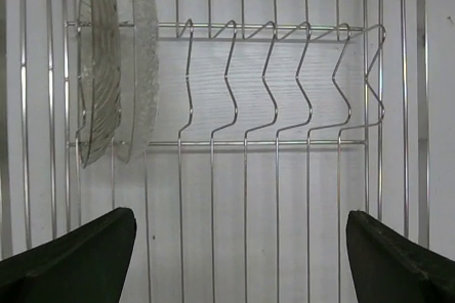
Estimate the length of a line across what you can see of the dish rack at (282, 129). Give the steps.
Actual span ≈ 39.2 cm
Edges: (12, 168), (410, 168)
Span in the image = 410 - 12 = 398 px
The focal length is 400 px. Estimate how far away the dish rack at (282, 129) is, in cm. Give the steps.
Depth = focal length × actual span / span in the image = 400 × 39.2 / 398 = 39.4 cm
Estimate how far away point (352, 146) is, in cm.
41.0
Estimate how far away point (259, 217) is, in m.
0.402
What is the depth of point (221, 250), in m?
0.398
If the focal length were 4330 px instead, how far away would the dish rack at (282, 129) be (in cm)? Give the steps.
Depth = focal length × actual span / span in the image = 4330 × 39.2 / 398 = 426.5 cm
